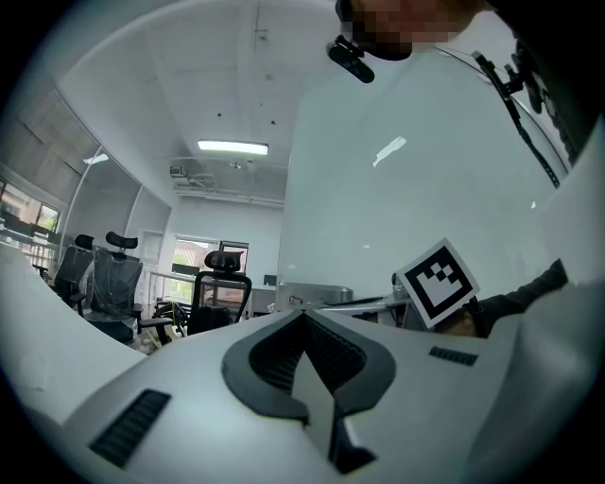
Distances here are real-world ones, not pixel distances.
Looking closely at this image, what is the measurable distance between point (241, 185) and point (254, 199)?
2.271 ft

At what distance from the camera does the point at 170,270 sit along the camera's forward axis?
2.90 metres

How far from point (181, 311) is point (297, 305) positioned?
7.547 ft

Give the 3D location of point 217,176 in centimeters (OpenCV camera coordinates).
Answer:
(-237.0, -182.9, 346.4)

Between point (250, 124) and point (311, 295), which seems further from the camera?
point (250, 124)

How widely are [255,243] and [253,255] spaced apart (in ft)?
1.06

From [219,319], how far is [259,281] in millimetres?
2635

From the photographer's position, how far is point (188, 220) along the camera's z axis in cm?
329.7

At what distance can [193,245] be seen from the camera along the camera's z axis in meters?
3.33

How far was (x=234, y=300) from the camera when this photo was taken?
879 millimetres

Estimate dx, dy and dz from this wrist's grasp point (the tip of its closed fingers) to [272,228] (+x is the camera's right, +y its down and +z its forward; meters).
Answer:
(-0.804, -0.405, 3.647)

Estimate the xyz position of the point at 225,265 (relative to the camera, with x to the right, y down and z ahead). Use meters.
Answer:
(-0.567, 0.175, 0.971)

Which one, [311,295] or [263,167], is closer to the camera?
[311,295]

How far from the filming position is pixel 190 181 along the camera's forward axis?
3012 millimetres

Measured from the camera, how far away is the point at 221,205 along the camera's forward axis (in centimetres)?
356.8

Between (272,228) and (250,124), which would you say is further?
(272,228)

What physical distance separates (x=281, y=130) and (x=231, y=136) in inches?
43.93

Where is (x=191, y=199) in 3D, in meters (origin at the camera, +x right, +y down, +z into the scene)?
(-3.141, -1.177, 3.367)

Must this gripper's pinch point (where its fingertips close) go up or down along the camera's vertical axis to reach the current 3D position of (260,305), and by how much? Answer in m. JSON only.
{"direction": "down", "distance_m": 1.479}

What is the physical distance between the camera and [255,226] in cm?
368.0

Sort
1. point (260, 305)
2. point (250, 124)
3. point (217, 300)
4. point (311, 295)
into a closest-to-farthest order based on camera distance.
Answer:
point (311, 295)
point (217, 300)
point (250, 124)
point (260, 305)

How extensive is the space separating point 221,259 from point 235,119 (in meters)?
2.83

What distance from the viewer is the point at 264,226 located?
146.62 inches

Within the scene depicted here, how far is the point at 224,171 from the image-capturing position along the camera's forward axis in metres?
3.51

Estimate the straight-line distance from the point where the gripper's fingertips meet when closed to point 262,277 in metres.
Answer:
3.57

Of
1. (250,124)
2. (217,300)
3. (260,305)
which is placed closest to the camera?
(217,300)
